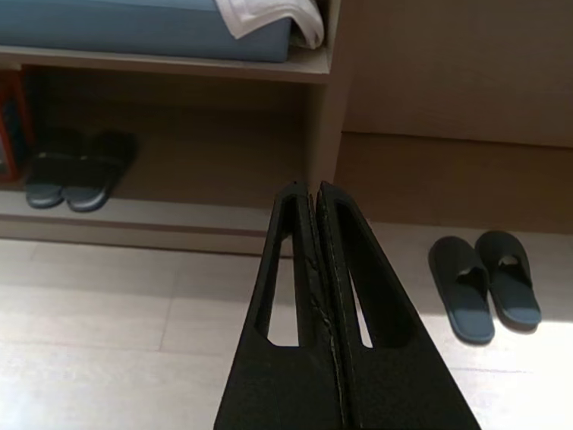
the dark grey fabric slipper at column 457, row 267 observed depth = 101.1 centimeters
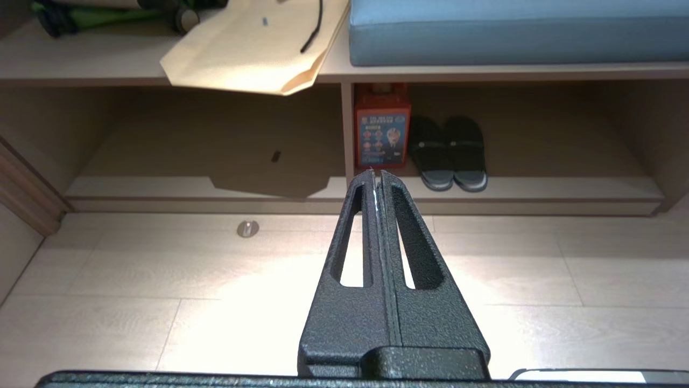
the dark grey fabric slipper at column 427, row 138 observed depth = 99.0 centimeters
